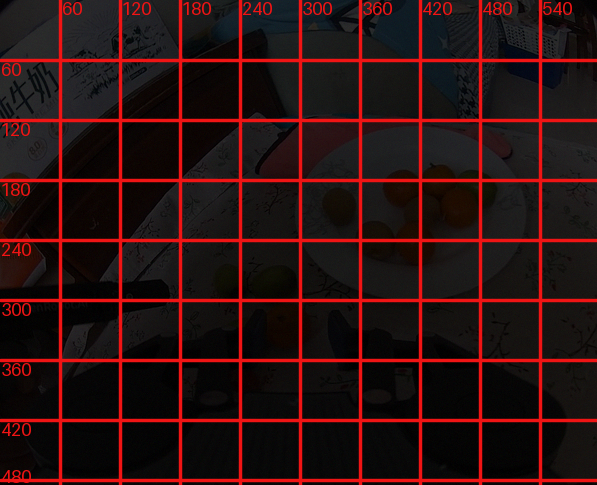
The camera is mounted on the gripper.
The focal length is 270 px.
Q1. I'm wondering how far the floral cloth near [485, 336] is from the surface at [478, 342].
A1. 0.7 centimetres

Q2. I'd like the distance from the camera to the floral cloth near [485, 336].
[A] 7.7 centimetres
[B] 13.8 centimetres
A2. [B] 13.8 centimetres

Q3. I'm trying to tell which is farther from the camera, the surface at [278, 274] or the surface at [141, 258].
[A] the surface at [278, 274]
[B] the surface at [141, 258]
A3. [B] the surface at [141, 258]

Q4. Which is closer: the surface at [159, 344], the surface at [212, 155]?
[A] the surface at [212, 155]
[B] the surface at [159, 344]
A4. [B] the surface at [159, 344]

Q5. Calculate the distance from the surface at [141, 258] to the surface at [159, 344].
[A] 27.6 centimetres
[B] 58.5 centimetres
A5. [A] 27.6 centimetres

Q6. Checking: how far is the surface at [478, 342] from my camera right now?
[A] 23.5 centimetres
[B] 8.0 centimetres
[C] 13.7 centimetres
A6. [C] 13.7 centimetres

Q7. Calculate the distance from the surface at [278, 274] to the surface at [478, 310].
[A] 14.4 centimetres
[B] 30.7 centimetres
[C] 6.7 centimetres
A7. [A] 14.4 centimetres

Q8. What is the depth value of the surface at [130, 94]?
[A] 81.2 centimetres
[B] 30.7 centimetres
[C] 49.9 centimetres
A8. [B] 30.7 centimetres

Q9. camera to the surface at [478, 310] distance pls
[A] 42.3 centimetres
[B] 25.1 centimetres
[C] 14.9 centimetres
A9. [C] 14.9 centimetres

